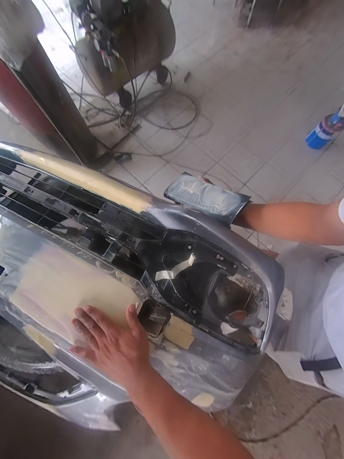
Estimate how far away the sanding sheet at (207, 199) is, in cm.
49.6
